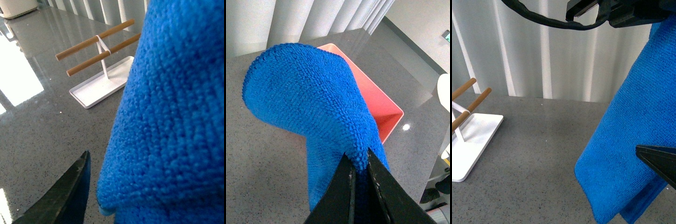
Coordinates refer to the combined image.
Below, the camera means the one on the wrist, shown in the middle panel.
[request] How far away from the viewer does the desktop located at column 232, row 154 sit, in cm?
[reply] 38.8 centimeters.
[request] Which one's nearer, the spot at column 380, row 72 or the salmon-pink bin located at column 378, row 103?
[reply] The salmon-pink bin located at column 378, row 103.
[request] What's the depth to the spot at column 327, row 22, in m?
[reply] 0.739 meters.
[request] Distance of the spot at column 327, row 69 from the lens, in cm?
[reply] 12.3 centimeters.
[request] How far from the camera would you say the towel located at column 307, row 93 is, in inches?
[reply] 4.3 inches.
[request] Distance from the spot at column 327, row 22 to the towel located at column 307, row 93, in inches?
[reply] 28.3 inches.
